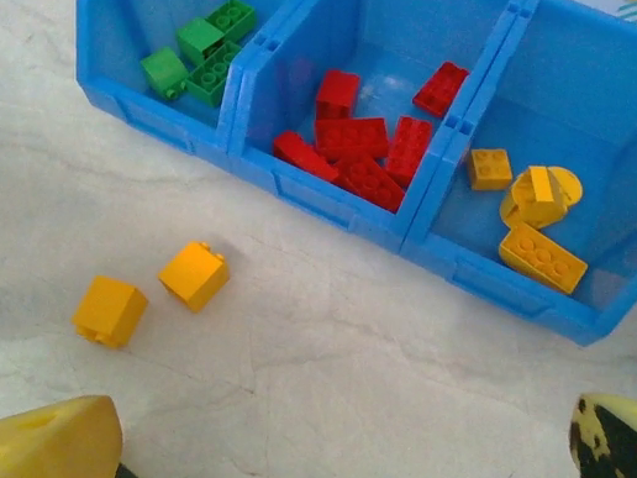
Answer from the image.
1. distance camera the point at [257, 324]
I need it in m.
Around 0.376 m.
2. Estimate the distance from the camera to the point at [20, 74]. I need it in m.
The point at [20, 74] sits about 0.487 m away.
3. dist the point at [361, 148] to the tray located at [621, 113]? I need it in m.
Approximately 0.240 m.
